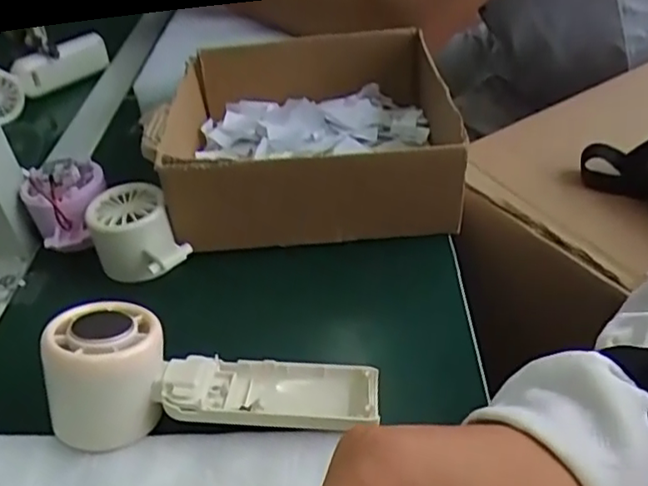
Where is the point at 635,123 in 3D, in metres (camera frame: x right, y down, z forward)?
(0.336, -0.129, 0.676)

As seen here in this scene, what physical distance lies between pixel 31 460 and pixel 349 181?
234mm

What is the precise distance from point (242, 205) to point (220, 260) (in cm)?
5.1

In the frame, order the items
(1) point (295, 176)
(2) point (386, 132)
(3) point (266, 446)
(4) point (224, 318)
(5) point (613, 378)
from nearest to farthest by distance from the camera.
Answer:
1. (5) point (613, 378)
2. (3) point (266, 446)
3. (1) point (295, 176)
4. (4) point (224, 318)
5. (2) point (386, 132)

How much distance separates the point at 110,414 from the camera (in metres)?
0.306

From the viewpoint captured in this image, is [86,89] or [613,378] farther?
[86,89]

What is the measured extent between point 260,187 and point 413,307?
0.551ft

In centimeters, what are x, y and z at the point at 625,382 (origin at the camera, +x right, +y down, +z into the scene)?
(11.5, 5.3, 24.0)

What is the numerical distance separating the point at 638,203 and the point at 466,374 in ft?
0.634

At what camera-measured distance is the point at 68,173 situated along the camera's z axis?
43.3 centimetres

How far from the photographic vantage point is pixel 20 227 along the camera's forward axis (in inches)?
17.14

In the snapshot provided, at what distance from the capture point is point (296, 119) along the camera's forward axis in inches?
19.87

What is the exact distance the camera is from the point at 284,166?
391mm

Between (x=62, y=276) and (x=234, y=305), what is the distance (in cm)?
12.1

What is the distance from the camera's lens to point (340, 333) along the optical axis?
1.641ft

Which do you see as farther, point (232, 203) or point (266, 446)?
point (232, 203)

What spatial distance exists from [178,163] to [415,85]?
0.779 ft

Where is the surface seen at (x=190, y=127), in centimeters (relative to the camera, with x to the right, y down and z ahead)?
(-10.8, -9.3, 50.6)

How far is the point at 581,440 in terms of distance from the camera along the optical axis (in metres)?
0.219

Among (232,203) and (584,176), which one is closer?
(232,203)

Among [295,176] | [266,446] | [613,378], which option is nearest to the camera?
[613,378]

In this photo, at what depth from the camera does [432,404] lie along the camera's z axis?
1.791 ft

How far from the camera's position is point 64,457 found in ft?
1.010
